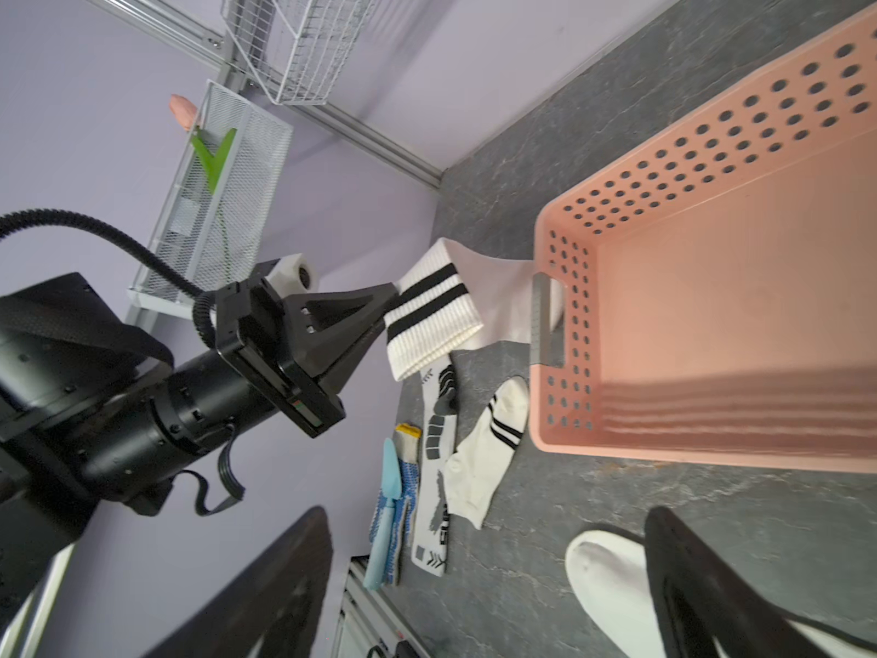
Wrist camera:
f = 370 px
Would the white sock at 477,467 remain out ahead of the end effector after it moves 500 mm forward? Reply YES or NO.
NO.

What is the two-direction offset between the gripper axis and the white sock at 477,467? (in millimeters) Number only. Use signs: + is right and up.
[-12, -264]

